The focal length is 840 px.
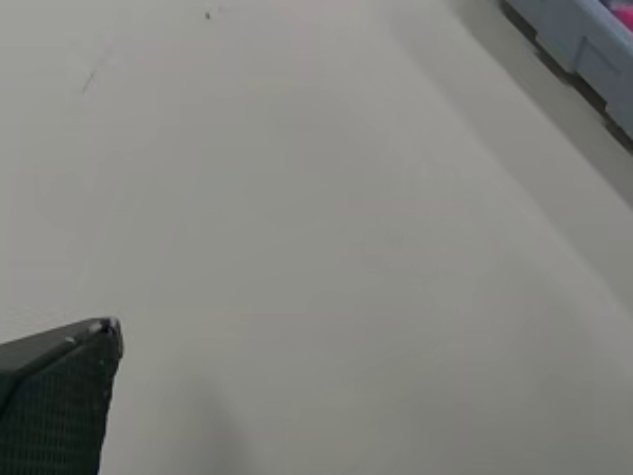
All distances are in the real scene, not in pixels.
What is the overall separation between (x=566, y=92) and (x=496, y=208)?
0.042 m

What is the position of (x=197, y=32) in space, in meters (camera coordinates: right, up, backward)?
(-0.028, 0.047, -0.193)

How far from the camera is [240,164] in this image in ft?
0.558

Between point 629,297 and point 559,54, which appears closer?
point 629,297

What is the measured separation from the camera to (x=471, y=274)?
0.516ft

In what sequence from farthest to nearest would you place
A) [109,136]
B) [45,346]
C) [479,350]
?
[109,136]
[479,350]
[45,346]

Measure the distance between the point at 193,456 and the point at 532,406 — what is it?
0.059m

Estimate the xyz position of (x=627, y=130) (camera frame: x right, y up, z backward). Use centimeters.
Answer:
(6.6, 2.3, -17.8)

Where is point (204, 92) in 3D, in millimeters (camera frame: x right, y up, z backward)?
(-25, 31, -181)

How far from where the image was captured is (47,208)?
0.524ft

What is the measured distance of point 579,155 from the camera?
0.177 metres

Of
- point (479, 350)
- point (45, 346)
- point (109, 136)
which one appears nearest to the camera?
point (45, 346)

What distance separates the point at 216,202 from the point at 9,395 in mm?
94

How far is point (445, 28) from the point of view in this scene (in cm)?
20.0

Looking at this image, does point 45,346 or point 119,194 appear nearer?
point 45,346

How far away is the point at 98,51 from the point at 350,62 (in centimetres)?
5.6

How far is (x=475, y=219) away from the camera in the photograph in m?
0.165

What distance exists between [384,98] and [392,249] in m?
0.040

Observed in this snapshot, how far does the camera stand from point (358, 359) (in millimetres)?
146

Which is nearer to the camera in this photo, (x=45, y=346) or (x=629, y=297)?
(x=45, y=346)

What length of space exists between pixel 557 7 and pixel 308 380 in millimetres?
103

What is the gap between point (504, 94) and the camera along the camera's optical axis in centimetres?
18.7

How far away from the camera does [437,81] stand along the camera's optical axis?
0.619 ft
